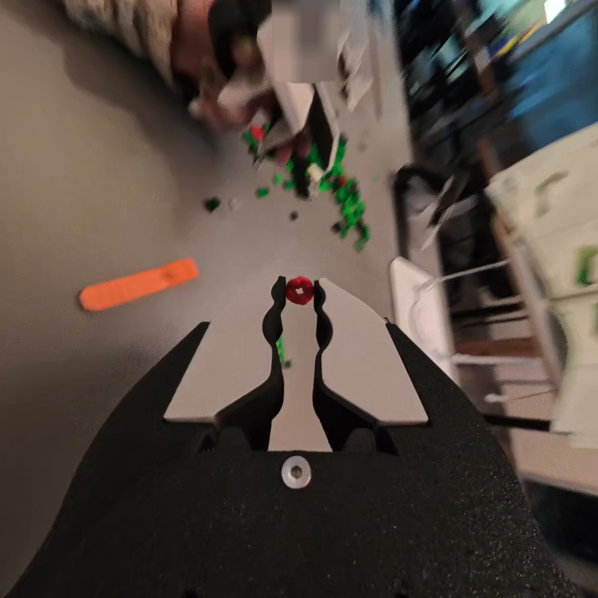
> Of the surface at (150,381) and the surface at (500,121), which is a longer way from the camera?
The surface at (500,121).
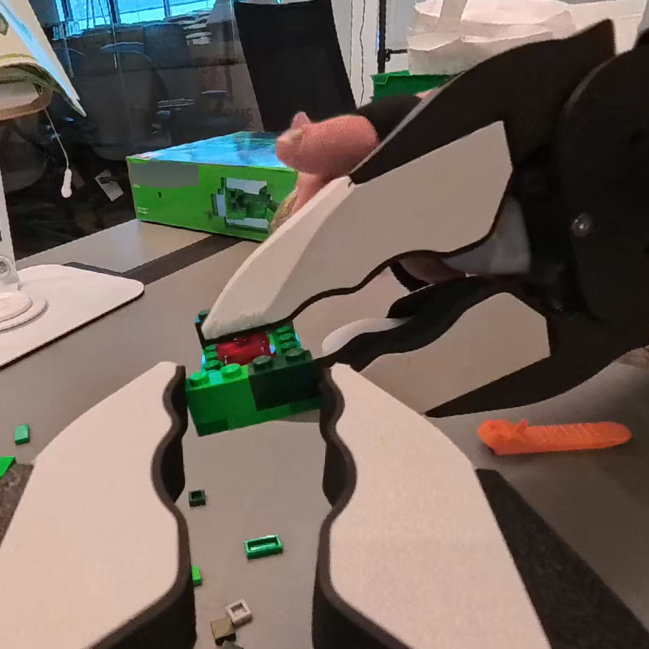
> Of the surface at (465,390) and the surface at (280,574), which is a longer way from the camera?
The surface at (280,574).
